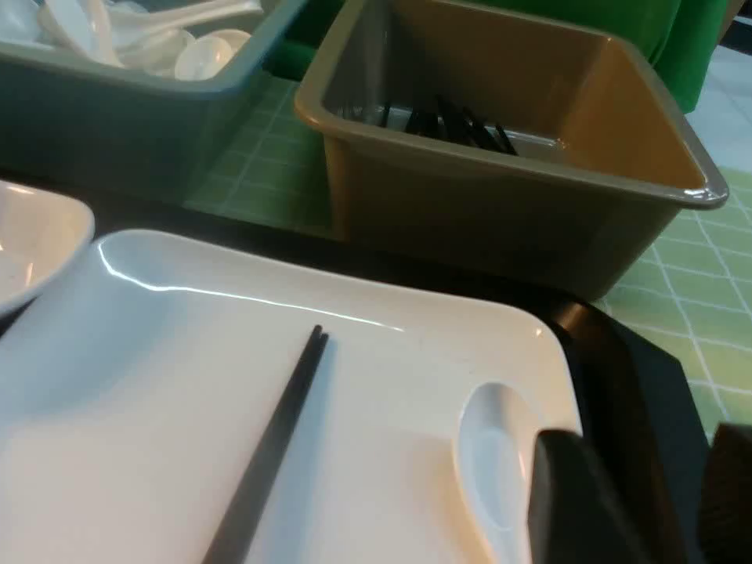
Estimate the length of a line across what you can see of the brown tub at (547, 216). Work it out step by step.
Physical span: about 22.4 cm
Opposite edges: (297, 93), (726, 197)
Apparent span = sqrt((726 - 297)^2 + (197 - 93)^2) = 441 px
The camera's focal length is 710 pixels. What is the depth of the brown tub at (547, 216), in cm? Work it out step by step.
Distance = focal length * physical span / apparent span = 710 * 22.4 / 441 = 36.1 cm
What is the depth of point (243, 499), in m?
0.266
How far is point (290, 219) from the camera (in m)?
0.449
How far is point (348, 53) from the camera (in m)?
0.460
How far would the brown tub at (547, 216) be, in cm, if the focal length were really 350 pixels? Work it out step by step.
Distance = focal length * physical span / apparent span = 350 * 22.4 / 441 = 17.8 cm
